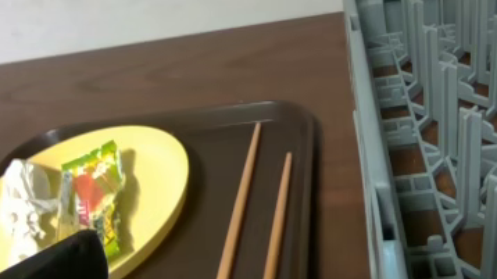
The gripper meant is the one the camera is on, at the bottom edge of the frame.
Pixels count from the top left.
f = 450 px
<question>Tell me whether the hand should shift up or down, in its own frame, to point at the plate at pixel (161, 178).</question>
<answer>down</answer>
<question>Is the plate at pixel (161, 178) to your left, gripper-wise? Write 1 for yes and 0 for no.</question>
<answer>1</answer>
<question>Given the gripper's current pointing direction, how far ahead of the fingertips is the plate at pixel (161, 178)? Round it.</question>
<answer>approx. 0.24 m</answer>
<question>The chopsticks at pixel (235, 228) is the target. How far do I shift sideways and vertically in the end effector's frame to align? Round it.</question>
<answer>left: 0.06 m; down: 0.14 m</answer>
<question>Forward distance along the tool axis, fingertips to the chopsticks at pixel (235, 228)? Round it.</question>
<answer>approx. 0.18 m</answer>
